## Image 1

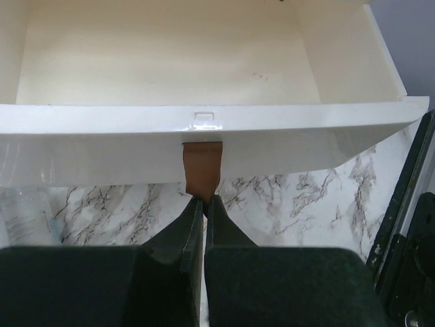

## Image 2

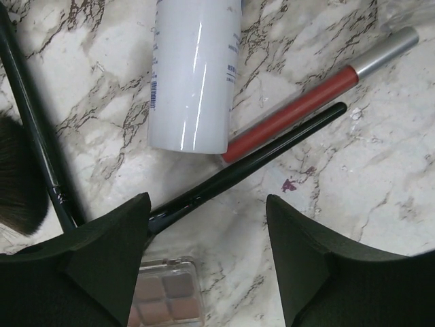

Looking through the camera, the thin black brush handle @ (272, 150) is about 0.164 meters away.
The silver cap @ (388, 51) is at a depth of 0.156 meters.
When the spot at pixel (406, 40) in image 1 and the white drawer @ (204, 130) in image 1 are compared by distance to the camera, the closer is the white drawer @ (204, 130) in image 1.
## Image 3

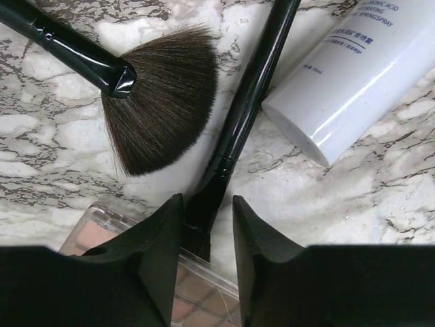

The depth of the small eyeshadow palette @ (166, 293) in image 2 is 0.177 meters.
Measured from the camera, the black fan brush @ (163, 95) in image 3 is 0.130 meters away.
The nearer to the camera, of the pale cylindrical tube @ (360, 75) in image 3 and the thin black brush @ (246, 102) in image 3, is the pale cylindrical tube.
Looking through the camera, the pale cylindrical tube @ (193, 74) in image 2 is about 0.124 meters away.
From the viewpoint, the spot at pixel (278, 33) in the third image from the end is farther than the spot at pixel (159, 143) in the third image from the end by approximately 0.111 meters.
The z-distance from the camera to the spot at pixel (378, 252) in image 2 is 0.073 meters.
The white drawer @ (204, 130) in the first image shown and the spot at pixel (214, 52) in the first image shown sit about 0.124 meters from each other.
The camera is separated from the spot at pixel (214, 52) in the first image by 0.218 meters.
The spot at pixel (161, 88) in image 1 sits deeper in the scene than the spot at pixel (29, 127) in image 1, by 0.094 meters.
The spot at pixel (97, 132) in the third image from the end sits 0.111 meters from the camera.
